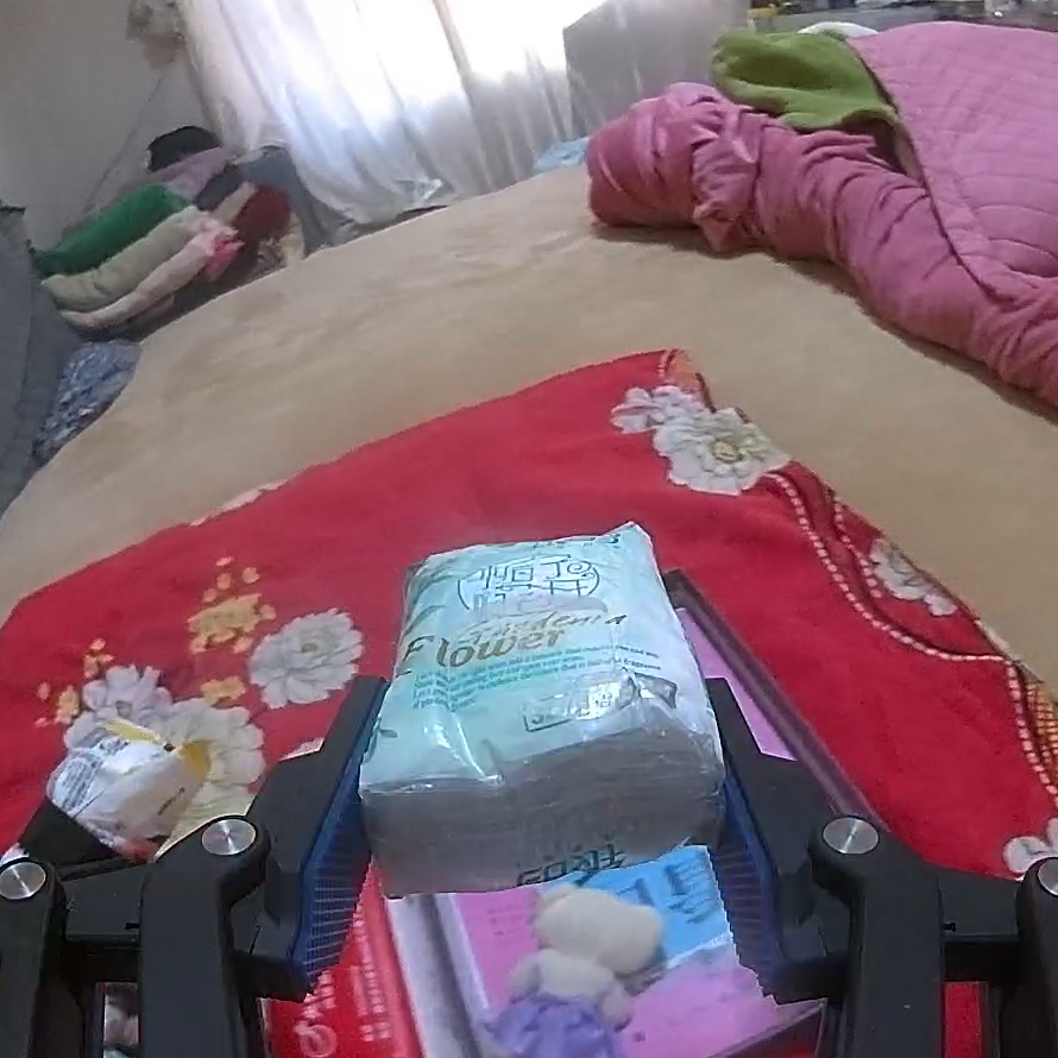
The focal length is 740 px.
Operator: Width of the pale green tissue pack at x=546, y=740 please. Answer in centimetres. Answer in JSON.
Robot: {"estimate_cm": 4.8}
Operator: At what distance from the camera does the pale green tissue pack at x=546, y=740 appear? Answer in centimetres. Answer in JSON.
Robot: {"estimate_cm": 9.5}
